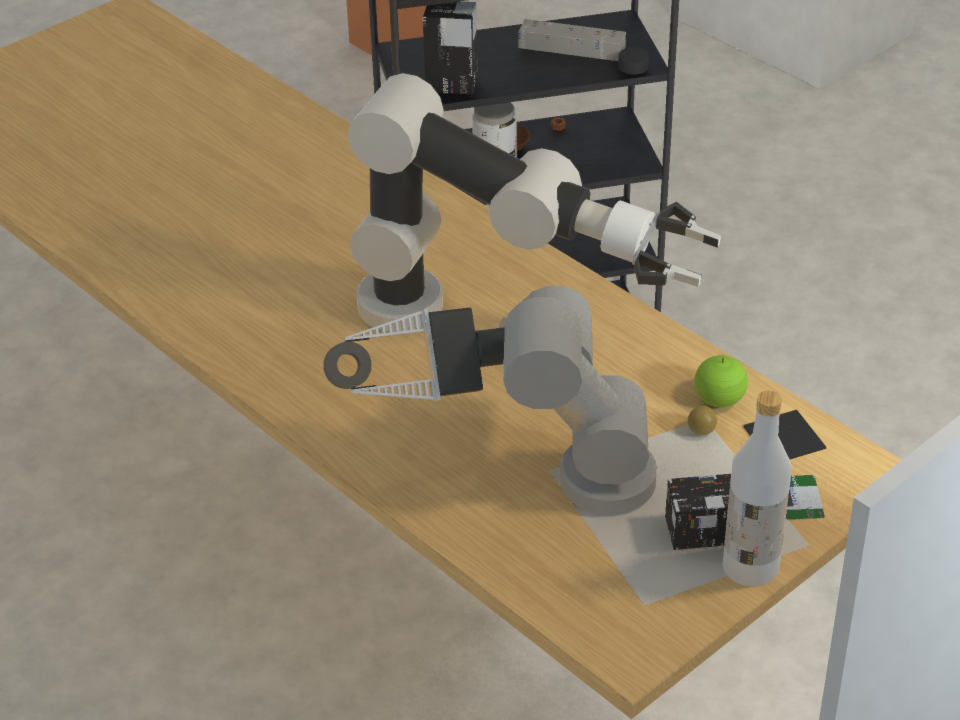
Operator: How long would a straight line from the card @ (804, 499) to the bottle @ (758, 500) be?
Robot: ~0.8 ft.
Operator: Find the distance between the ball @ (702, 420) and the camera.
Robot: ~8.9 ft.
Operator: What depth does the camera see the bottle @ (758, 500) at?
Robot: ~7.9 ft.
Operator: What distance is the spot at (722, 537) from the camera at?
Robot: ~8.4 ft.
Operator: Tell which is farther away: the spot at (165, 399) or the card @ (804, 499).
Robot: The spot at (165, 399).
